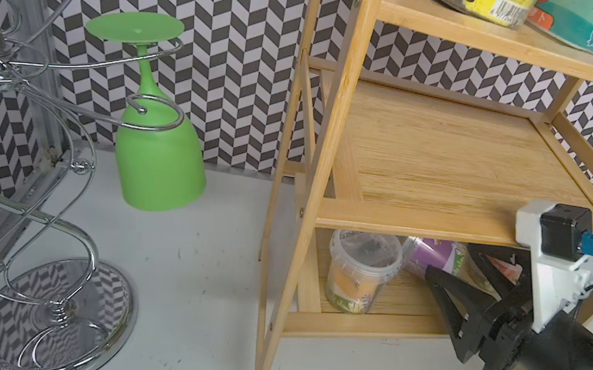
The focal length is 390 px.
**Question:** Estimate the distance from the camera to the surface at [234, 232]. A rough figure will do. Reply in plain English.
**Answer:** Close to 0.66 m.

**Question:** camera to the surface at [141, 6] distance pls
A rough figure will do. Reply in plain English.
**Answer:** Looks like 0.60 m.

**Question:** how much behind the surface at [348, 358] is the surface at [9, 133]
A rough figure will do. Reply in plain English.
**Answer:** Estimated 0.08 m.

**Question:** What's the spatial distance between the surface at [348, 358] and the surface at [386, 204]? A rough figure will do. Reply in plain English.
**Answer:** Estimated: 0.33 m.

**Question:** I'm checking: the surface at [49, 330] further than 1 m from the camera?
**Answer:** No

